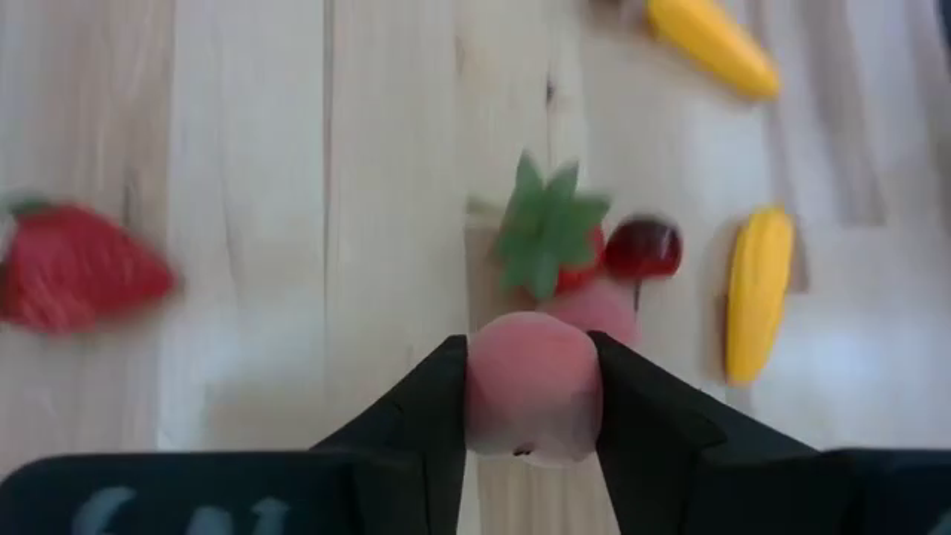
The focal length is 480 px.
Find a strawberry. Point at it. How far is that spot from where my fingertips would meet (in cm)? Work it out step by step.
Where the fingertips would meet: pixel (525, 356), depth: about 11.0 cm
Strawberry: pixel (80, 275), depth: about 11.1 cm
Ahead = object depth - fingertip depth = 11.1 - 11.0 = 0.1 cm
Right of the fingertips: about -10.3 cm
Down from the fingertips: about -1.8 cm
Distance = sqrt(ahead^2 + right^2 + down^2) = sqrt(0.1^2 + (-10.3)^2 + (-1.8)^2) = 10.5 cm
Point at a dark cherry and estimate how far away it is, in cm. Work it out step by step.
Position in the image: (645, 244)
Edges: (643, 216), (643, 280)
Span in pixels = 280 - 216 = 64 px
Physical span: about 2.0 cm
Distance from the camera = focal length * physical span / span in pixels = 480 * 2.0 / 64 = 15.0 cm
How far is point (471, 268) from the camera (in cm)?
15.5
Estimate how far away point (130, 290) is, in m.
0.12
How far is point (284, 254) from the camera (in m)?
0.14
